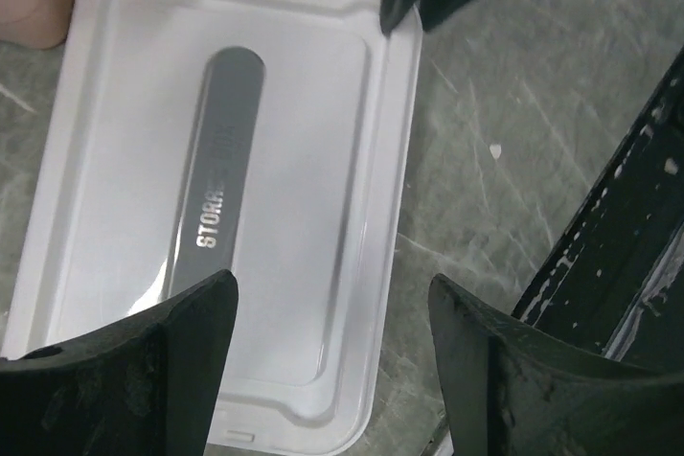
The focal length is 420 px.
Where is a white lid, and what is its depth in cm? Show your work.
Pixel: (323, 174)
Endpoints: (39, 185), (394, 237)
Size in the image = sqrt((394 - 39)^2 + (237 - 185)^2) = 359 px
Physical size ≈ 21.8 cm
Depth = focal length * physical size / size in the image = 420 * 21.8 / 359 = 25.5 cm
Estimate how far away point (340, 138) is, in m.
0.245
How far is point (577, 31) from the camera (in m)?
0.311
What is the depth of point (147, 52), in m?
0.248
